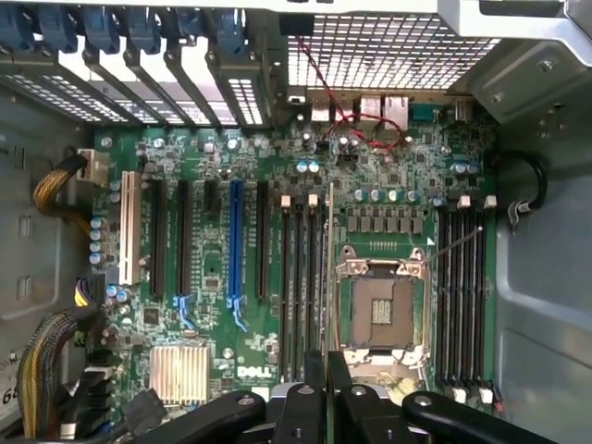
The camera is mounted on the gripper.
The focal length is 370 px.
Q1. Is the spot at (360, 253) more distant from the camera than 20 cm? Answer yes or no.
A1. Yes.

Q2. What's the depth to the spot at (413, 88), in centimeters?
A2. Approx. 25.4 cm.

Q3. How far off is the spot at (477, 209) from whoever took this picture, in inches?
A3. Approx. 10.7 in.

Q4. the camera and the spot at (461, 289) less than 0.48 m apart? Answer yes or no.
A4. Yes.

